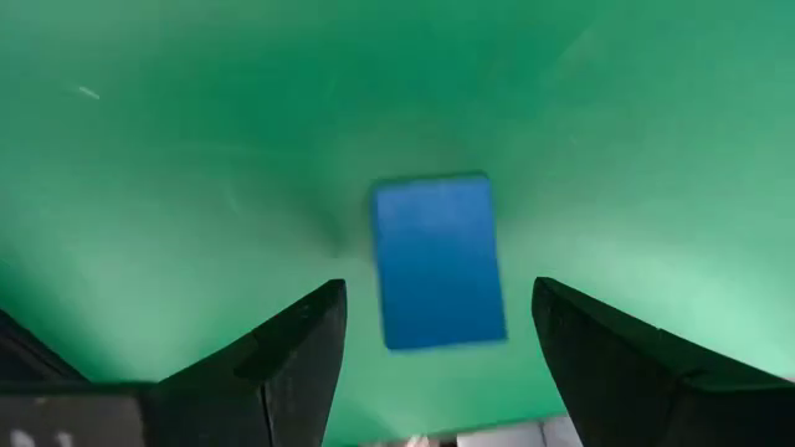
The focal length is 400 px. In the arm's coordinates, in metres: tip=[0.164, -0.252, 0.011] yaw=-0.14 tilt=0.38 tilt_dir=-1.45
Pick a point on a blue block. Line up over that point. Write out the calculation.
Blue block: pixel (437, 260)
Going straight down, the gripper lands at: (438, 297)
Offset right in the picture ~ -0.002 m
Offset up in the picture ~ 0.018 m
Picture right, in the arm's axes = (cos(yaw), sin(yaw)) = (cos(-0.14), sin(-0.14)) = (0.990, -0.140)
Picture up, in the arm's axes = (-sin(yaw), cos(yaw)) = (0.140, 0.990)
Move = offset right * picture right + offset up * picture up = -0.002 * (0.990, -0.140) + 0.018 * (0.140, 0.990) = (0.001, 0.018) m
New position = tip + move = (0.164, -0.252) + (0.001, 0.018) = (0.165, -0.234) m
Distance to move = sqrt(0.001**2 + 0.018**2) = 0.018 m
Lined up before moving (within 0.02 m)? 0.018 < 0.02, so yes
